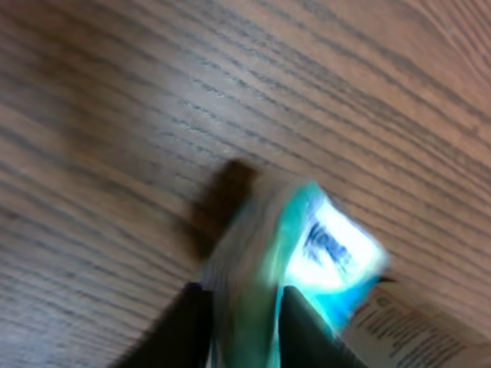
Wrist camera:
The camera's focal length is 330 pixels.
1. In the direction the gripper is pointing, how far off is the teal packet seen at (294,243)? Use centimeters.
0.7 cm along the approach axis.
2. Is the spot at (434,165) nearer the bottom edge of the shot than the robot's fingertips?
Nope.
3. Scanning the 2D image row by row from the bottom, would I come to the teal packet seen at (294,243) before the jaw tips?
Nope.
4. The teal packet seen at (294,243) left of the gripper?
nope
